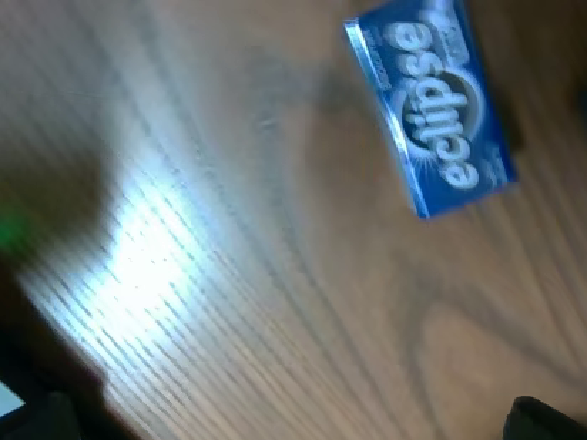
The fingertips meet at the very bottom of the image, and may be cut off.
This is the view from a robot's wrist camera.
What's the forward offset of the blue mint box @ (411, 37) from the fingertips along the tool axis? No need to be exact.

4 in

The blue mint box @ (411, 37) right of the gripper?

yes

